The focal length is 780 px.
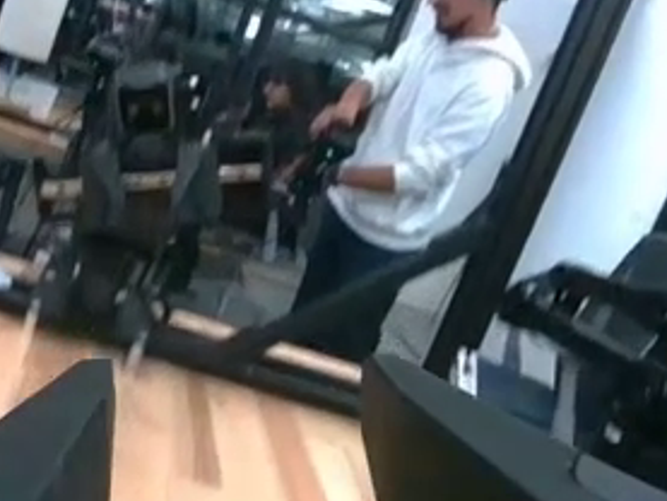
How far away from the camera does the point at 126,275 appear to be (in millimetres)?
748

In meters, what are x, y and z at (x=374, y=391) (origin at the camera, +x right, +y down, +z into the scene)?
(0.005, 0.018, 0.104)

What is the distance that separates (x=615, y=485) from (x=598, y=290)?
0.974m

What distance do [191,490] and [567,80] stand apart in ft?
1.680

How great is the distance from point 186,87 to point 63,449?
1.826 ft

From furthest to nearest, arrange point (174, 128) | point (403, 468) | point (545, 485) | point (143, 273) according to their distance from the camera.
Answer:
point (143, 273) → point (174, 128) → point (403, 468) → point (545, 485)

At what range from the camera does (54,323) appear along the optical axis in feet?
2.397

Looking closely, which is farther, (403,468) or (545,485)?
(403,468)

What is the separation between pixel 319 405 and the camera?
0.816 m

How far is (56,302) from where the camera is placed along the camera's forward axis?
740mm

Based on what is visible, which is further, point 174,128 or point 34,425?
point 174,128

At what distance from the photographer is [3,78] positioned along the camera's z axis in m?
2.177

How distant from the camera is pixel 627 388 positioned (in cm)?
90.5

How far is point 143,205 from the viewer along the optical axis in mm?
593

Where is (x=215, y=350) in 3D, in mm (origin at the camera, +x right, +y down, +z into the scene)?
(-121, 101, 780)

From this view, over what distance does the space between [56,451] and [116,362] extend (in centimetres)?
68.0

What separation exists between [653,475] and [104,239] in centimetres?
63.0

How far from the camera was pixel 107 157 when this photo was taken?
576mm

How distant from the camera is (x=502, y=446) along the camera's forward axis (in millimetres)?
81

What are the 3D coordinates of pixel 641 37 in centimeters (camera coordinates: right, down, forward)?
(147.5, -104.9, 422.2)

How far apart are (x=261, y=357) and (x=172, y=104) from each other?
0.330 m

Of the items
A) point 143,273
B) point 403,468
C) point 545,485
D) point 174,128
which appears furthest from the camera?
point 143,273
